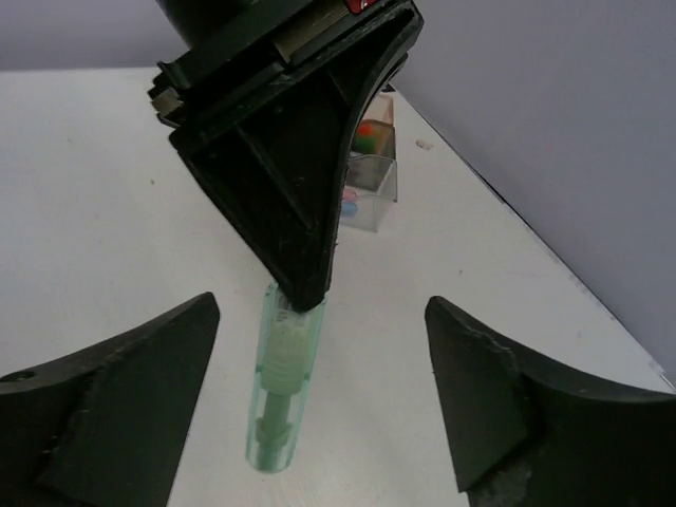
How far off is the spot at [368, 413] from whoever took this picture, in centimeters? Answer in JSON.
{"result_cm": 40.1}
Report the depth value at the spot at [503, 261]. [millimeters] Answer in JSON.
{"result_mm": 585}
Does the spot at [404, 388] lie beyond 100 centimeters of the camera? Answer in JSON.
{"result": false}
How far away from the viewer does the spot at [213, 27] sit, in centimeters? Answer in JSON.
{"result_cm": 14.0}
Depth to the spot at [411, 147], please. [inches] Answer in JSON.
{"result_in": 27.5}
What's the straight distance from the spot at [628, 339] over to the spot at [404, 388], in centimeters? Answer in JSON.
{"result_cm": 35.3}
